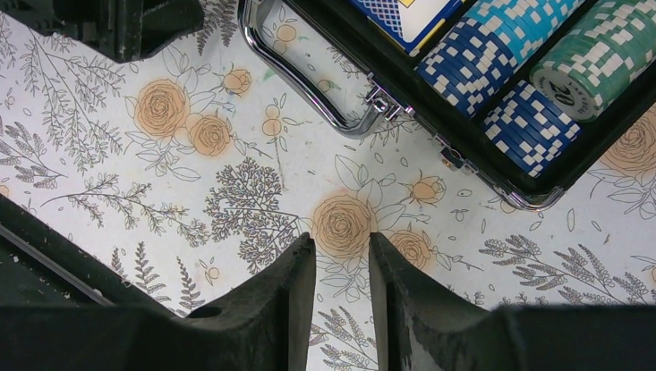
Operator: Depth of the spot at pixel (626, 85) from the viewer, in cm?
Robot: ~17.6 centimeters.
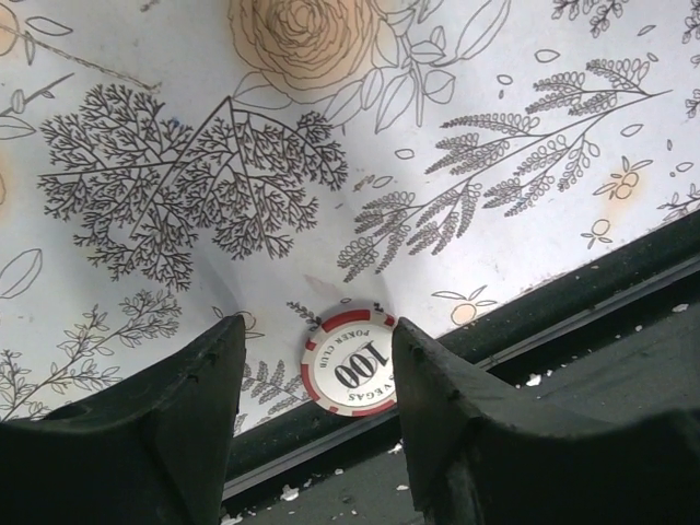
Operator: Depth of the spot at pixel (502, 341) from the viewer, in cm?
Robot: ~17.2 centimeters.
